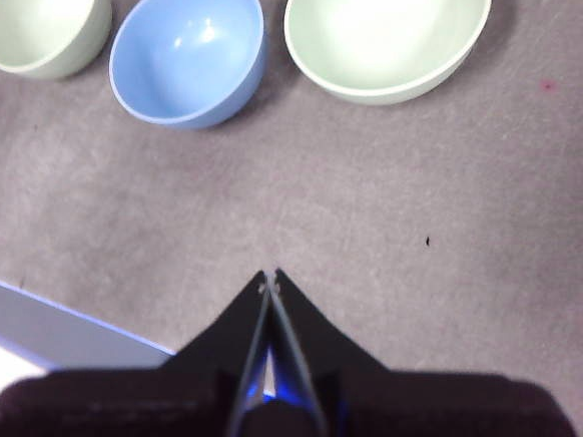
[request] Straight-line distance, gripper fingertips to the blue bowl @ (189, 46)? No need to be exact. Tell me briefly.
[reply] Something like 0.34 m.
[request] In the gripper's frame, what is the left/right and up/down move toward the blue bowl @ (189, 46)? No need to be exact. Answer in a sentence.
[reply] The gripper should go 0.07 m left and 0.05 m up.
